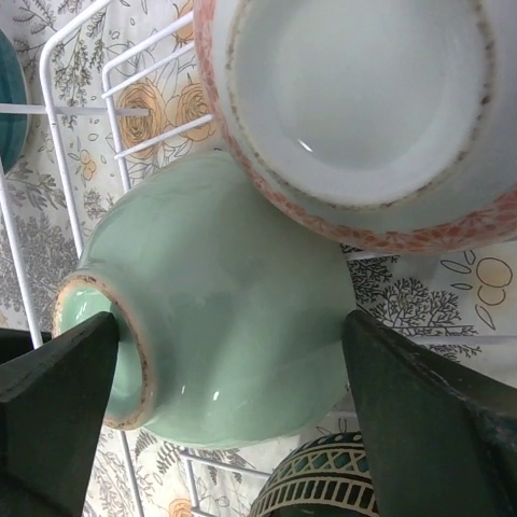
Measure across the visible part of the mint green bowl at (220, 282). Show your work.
Real span ~ 9.2 cm
Edge pixels: (96, 231), (321, 416)
Apparent span = sqrt((321 - 96)**2 + (416 - 231)**2) = 291 px
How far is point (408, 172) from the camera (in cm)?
8.4
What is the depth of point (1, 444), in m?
0.075
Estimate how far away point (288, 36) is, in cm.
8.9
